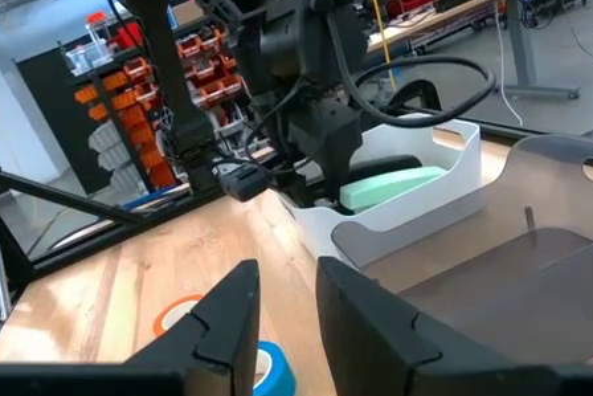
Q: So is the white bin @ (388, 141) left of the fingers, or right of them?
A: right
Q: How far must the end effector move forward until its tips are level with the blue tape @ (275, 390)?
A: 13.7 cm
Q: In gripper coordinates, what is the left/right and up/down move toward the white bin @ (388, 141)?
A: right: 16.1 cm / down: 5.7 cm
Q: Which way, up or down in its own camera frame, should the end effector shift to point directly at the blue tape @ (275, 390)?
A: down
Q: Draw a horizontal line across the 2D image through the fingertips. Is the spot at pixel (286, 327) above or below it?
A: below
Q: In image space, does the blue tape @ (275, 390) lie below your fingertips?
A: yes
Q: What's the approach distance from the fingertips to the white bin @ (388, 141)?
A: 41.2 cm
